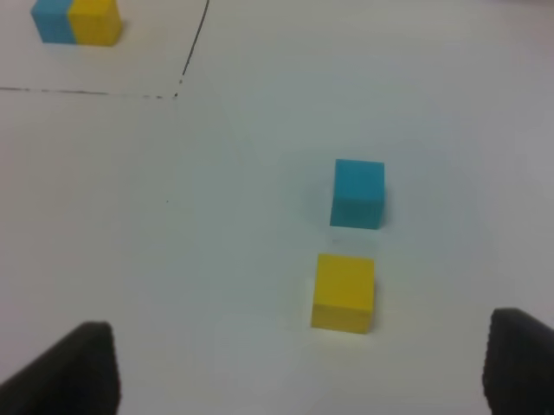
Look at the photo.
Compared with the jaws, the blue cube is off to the right.
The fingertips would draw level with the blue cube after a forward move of 27.6 cm.
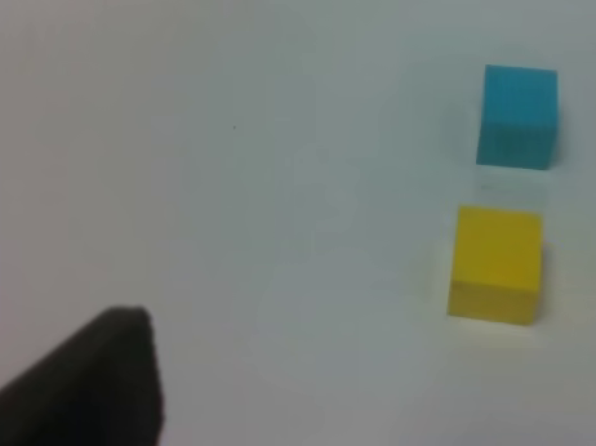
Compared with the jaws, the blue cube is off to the right.
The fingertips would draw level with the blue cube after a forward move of 27.8 cm.
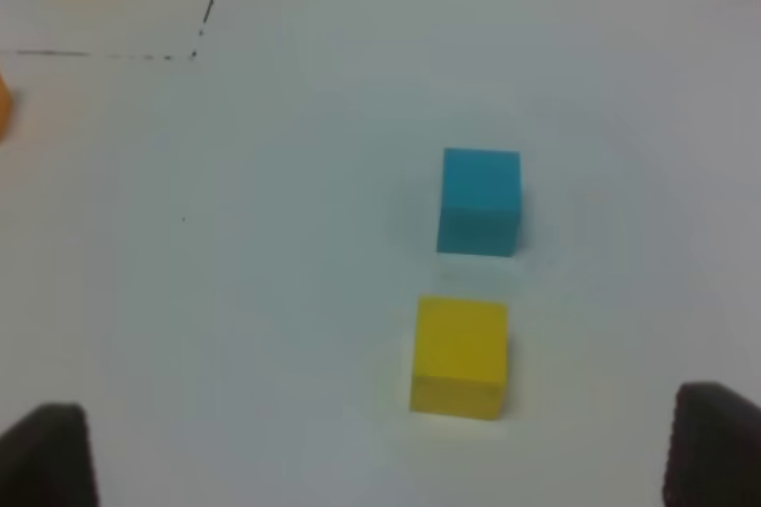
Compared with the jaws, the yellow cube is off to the right.
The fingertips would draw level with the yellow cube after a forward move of 20.3 cm.
